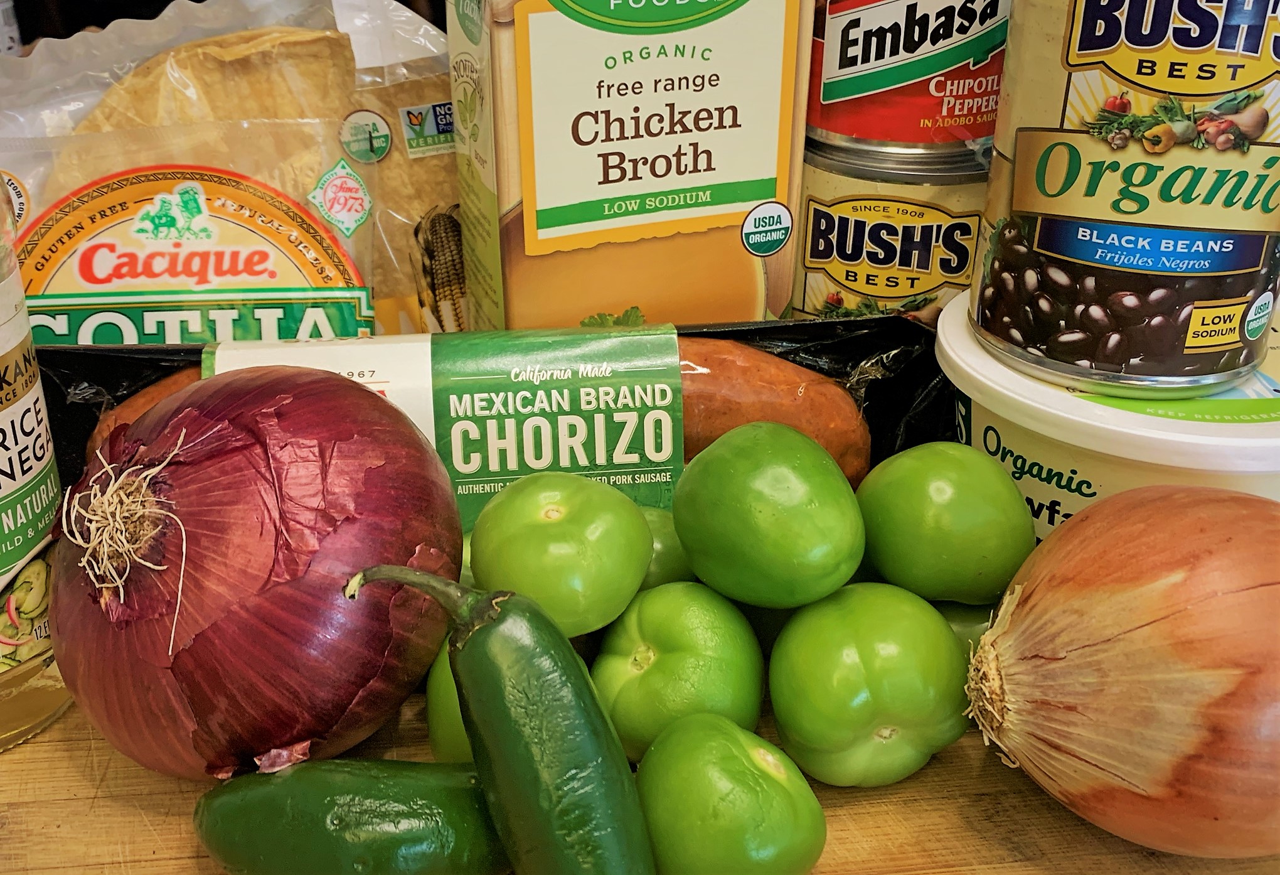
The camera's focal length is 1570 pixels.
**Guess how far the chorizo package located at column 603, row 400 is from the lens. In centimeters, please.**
About 44.9 cm.

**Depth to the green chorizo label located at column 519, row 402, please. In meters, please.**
About 0.446 m.

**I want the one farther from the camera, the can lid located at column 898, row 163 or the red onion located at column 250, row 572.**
The can lid.

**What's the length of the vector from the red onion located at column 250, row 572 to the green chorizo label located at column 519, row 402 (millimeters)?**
About 107 mm.

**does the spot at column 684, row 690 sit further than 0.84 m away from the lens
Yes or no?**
No.

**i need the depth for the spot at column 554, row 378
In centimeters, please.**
About 44.8 cm.

